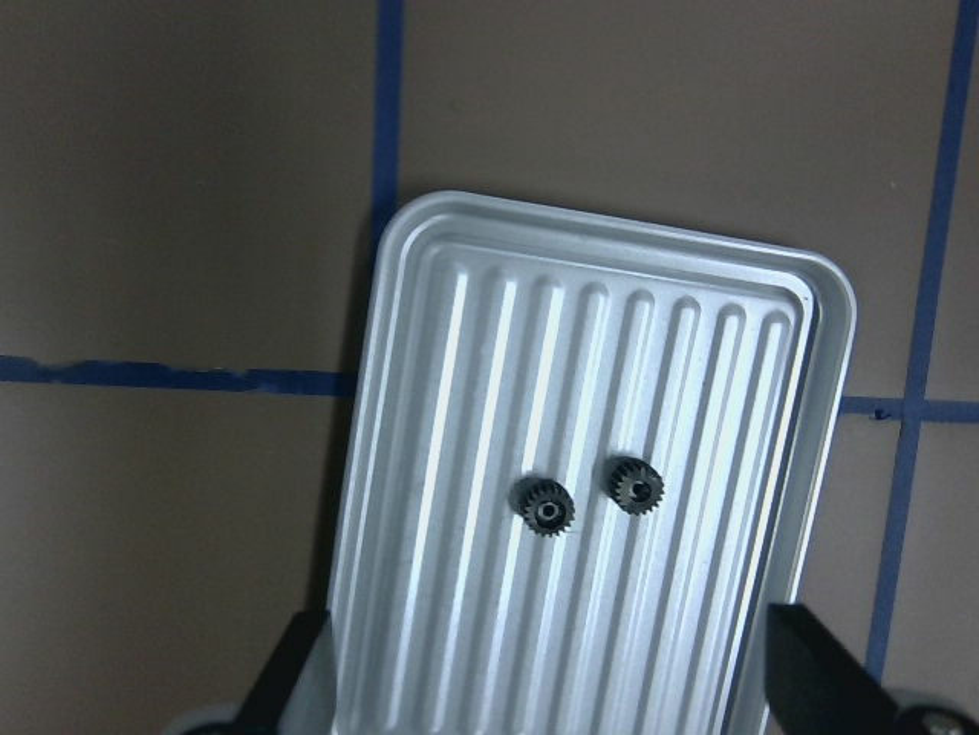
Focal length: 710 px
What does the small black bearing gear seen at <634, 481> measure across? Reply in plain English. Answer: About 2.2 cm, judging by the image.
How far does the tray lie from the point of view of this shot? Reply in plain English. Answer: 29.4 cm, roughly.
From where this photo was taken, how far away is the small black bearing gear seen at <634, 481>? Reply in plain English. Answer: That's 29.4 cm.
